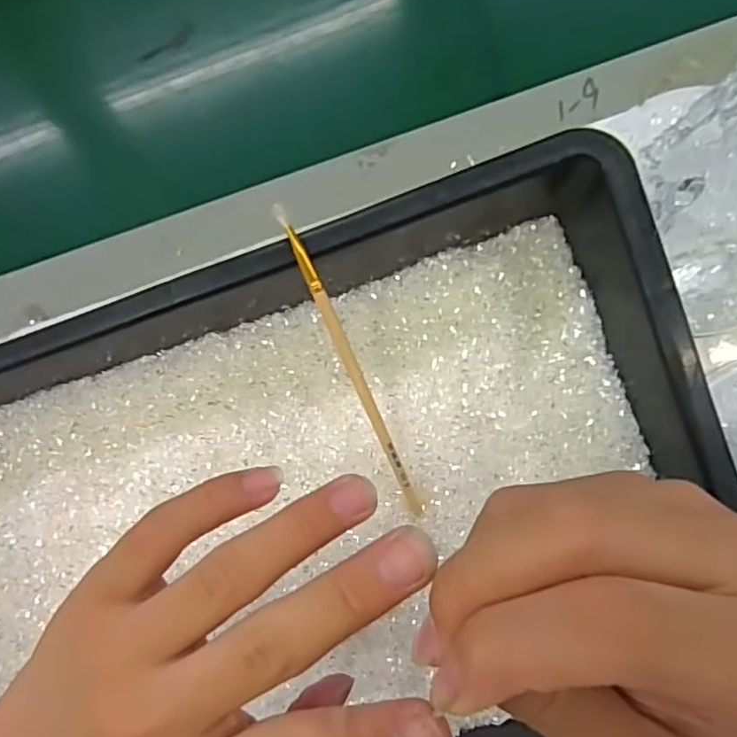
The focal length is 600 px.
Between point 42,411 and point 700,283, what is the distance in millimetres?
363

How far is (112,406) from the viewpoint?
32.1cm

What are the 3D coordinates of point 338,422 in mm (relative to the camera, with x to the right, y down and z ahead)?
(-17, 30, 320)

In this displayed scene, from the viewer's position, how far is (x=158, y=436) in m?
0.318

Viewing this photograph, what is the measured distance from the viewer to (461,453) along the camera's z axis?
0.310 metres

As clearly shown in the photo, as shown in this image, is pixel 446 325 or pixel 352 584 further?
pixel 446 325

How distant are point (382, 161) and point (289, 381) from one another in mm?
149

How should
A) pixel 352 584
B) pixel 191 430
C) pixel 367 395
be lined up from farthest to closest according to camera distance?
pixel 191 430 → pixel 367 395 → pixel 352 584

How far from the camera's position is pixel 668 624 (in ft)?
0.367

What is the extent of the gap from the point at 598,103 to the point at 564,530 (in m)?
0.321

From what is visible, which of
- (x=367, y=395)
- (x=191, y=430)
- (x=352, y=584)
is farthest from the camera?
(x=191, y=430)

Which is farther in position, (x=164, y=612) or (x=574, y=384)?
(x=574, y=384)

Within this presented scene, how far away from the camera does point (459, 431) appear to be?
313 mm

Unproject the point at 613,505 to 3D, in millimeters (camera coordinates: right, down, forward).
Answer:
(51, 29, 126)

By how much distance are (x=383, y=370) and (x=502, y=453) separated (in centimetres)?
7.6

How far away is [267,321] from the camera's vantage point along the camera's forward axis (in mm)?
327

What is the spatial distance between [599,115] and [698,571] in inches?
12.30

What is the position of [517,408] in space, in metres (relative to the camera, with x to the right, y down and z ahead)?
(0.076, 0.023, 0.314)

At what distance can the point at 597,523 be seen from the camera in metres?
0.121

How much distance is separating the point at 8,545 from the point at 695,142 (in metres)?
0.428

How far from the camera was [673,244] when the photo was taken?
0.346 m

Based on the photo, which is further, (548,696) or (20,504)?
(20,504)

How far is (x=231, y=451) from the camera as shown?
31.7 cm
